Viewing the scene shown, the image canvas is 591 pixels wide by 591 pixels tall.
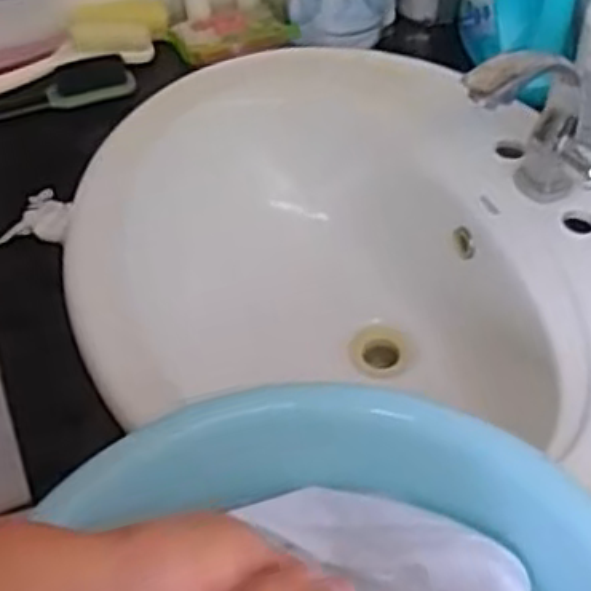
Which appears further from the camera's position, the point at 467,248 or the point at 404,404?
the point at 467,248

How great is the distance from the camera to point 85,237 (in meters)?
0.871

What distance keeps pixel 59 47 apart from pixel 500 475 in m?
0.630

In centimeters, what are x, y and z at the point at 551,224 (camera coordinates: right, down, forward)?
(21.3, -5.9, 80.6)

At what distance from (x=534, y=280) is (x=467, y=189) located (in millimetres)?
105

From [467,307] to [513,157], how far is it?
5.52 inches

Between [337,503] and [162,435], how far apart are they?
0.109 m

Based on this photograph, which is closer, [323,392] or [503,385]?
[323,392]

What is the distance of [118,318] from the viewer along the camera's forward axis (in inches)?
34.42

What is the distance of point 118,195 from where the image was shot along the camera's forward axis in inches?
34.54

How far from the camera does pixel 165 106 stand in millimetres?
917

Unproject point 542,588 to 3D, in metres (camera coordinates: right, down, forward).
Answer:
(0.134, 0.159, 0.535)

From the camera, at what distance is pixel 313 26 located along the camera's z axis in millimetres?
954

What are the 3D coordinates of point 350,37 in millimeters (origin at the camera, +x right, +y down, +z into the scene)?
(55, -256, 963)

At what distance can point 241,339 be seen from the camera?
87.9 centimetres

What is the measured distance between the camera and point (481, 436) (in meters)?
0.529

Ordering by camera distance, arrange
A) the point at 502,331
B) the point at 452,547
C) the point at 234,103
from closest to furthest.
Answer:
the point at 452,547
the point at 502,331
the point at 234,103

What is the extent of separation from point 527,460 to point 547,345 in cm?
25.0

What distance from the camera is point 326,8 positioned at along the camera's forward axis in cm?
93.8

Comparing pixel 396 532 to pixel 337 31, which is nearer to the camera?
pixel 396 532

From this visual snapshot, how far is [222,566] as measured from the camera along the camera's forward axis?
0.364 metres

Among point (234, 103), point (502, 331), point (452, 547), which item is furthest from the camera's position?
point (234, 103)

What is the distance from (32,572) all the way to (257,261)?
54.1 centimetres
